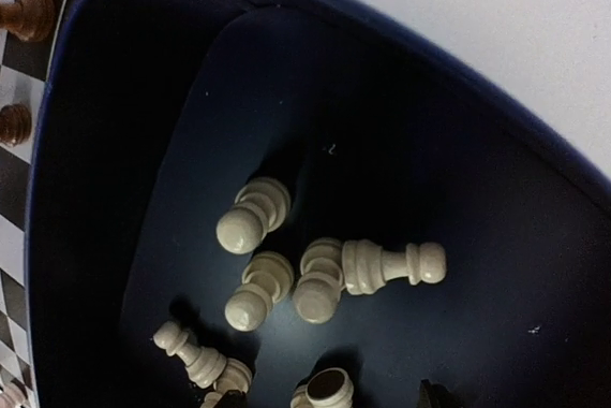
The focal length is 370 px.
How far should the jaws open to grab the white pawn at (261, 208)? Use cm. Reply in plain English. In reality, the white pawn at (261, 208) is 1.2 centimeters wide.
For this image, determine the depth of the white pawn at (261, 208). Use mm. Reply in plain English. The distance between the lens and the white pawn at (261, 208) is 94 millimeters.
